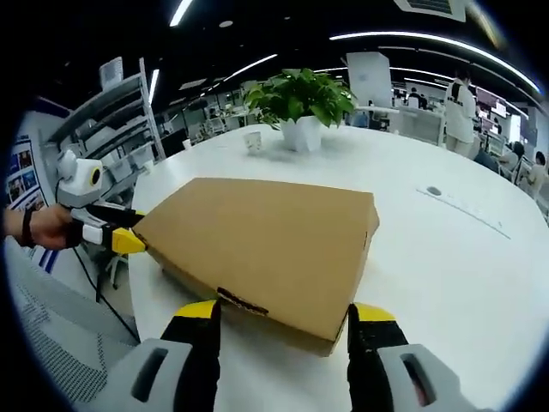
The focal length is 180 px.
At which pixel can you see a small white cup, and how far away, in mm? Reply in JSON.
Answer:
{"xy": [252, 141], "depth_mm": 635}

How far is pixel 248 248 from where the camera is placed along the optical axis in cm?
13.5

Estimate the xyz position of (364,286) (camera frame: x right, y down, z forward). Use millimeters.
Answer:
(95, 78, 190)

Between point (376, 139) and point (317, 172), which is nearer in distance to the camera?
point (317, 172)

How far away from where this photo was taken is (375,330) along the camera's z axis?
6.9 centimetres

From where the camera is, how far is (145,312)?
0.186 m

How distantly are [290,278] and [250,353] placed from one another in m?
0.113

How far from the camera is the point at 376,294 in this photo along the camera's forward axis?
0.177 meters

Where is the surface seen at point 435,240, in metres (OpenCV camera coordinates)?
(0.242, 0.032, 0.213)

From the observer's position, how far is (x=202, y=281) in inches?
4.65

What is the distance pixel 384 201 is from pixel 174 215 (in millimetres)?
356

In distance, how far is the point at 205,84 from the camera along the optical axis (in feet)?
14.387

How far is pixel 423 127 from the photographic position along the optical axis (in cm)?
110.9

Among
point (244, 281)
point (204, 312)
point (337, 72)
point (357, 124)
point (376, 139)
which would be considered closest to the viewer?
point (204, 312)

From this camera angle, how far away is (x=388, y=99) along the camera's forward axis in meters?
3.663

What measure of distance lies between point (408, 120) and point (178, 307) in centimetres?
193.0

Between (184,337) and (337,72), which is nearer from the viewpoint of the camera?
(184,337)

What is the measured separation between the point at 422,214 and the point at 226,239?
0.331 m

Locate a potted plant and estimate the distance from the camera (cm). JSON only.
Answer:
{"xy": [300, 107], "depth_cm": 43.0}
